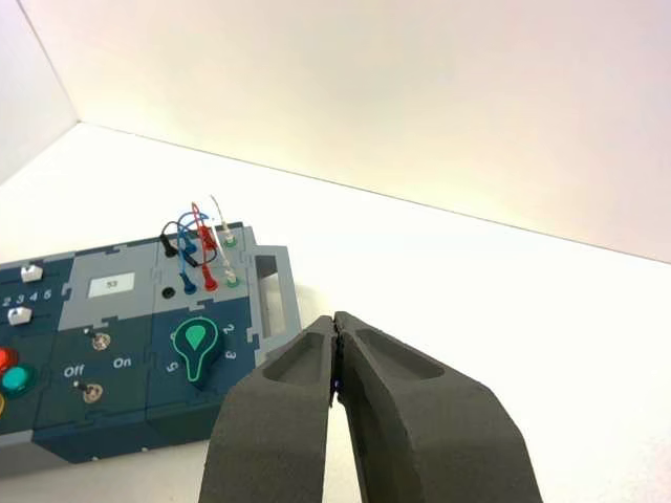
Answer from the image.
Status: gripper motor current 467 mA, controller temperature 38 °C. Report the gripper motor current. The gripper motor current is 467 mA.
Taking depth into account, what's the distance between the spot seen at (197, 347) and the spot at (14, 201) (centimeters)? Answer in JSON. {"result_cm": 51.2}
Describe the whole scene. A dark blue and grey control board with switches, buttons, a rotary knob and plugged-in coloured cables sits on a bright white surface. Black gripper fingers reach in from the bottom of the view, close to the board's right side. The rest of the surface is empty, with pale walls behind it.
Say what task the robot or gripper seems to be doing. The gripper seems to be getting ready to operate the controls on a task board, though it isn't touching any of them clearly.
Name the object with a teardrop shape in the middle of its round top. A green rotary knob.
